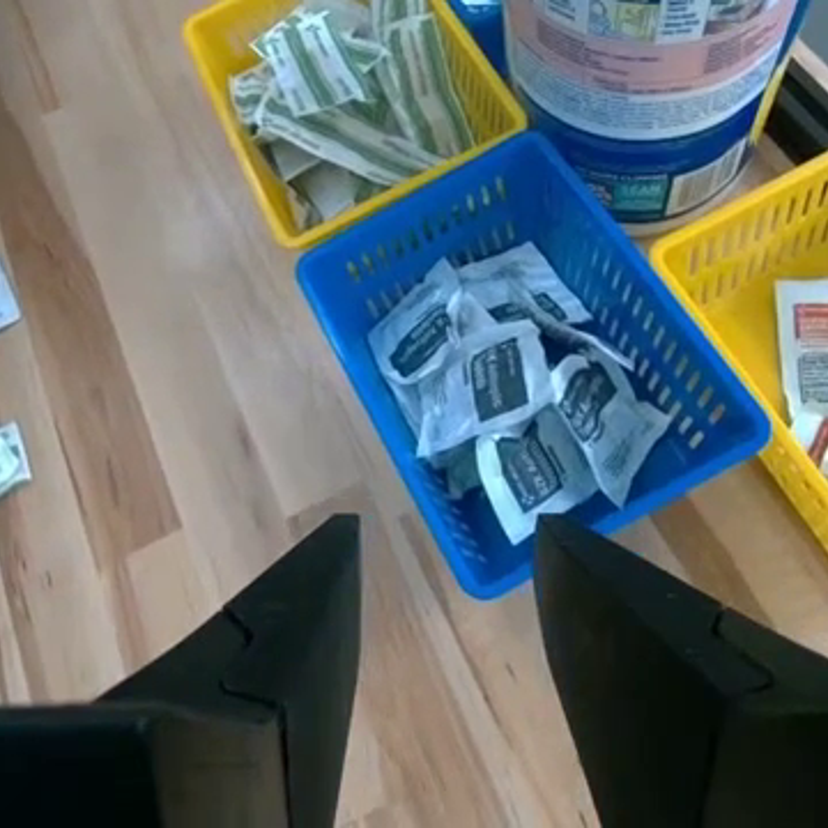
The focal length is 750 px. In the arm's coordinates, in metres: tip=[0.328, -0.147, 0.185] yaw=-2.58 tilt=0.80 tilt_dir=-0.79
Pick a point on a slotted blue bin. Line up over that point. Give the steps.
Slotted blue bin: pixel (514, 198)
Going straight down, the gripper lands at: (529, 663)
Offset right in the image ≈ 0.010 m (measured in the arm's xy plane; from this camera angle, the point appears left of the landing spot)
Offset up in the image ≈ 0.184 m
Image right, in the arm's axes = (cos(yaw), sin(yaw)) = (cos(-2.58), sin(-2.58)) = (-0.846, -0.533)
Image up, in the arm's axes = (-sin(yaw), cos(yaw)) = (0.533, -0.846)
Move = offset right * image right + offset up * image up = 0.010 * (-0.846, -0.533) + 0.184 * (0.533, -0.846) = (0.090, -0.161) m
Goal = tip + move = (0.328, -0.147) + (0.090, -0.161) = (0.418, -0.308) m
Distance to move = sqrt(0.090^2 + (-0.161)^2) = 0.184 m
Lined up to begin with (within 0.02 m)? 0.184 >= 0.02, so no
